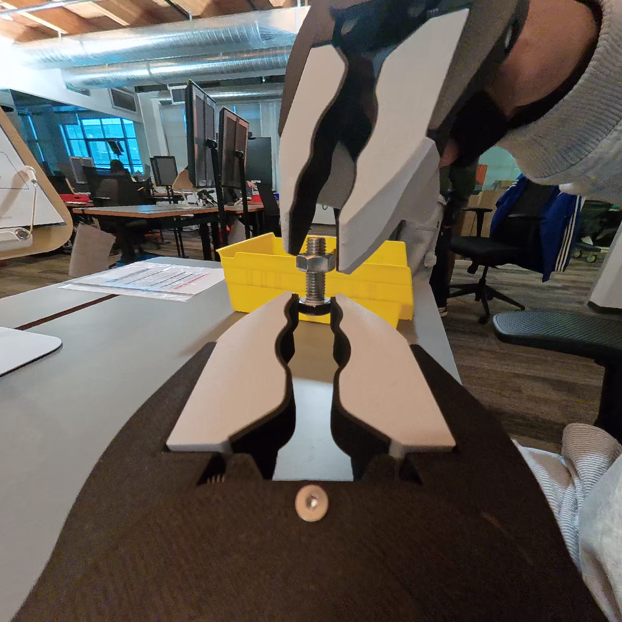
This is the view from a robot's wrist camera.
Please identify which of the grey table at pixel (94,360) and the hex nut at pixel (315,262) is nearest the camera. the hex nut
Please identify which of the steel bolt at pixel (314,288) and the spot at pixel (91,286) is nearest the camera. the steel bolt at pixel (314,288)
Please identify which of the spot at pixel (304,72) and the office chair at pixel (575,335) is nearest the camera. the spot at pixel (304,72)
Please identify which of the spot at pixel (564,201) and the yellow bin at pixel (365,281) is nearest the camera. the yellow bin at pixel (365,281)
Please identify which of the spot at pixel (91,176) and the spot at pixel (415,371) is nearest the camera. the spot at pixel (415,371)
Please identify which of the spot at pixel (581,425) and the spot at pixel (85,232) is nearest the camera. the spot at pixel (581,425)
Measure the straight-line distance from the spot at pixel (564,201) to the steel bolt at pixel (314,288). about 2355 millimeters
